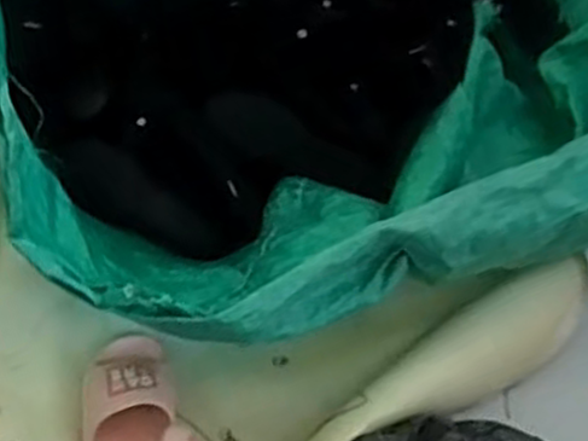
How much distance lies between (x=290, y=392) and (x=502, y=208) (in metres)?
0.335

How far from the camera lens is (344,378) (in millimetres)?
1189

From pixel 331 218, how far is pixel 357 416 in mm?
267

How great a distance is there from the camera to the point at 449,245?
3.553ft

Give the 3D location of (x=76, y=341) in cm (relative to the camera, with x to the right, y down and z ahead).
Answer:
(-26.2, 14.5, 109.9)

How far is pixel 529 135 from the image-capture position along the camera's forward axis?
149.1 centimetres

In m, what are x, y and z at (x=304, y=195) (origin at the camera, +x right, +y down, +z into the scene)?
(0.010, -0.033, 1.227)

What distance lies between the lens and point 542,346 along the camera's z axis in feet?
4.064

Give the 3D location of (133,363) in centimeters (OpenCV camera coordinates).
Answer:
(-18.4, 16.1, 104.8)

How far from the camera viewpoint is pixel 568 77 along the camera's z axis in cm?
148.6

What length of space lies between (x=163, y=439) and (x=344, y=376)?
0.283m

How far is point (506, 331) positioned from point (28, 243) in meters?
0.610

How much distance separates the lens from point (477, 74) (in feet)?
4.532

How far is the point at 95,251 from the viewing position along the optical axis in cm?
112.9

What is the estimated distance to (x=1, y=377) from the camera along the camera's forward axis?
1066mm

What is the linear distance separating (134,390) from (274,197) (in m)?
0.343

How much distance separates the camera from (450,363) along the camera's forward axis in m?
1.224
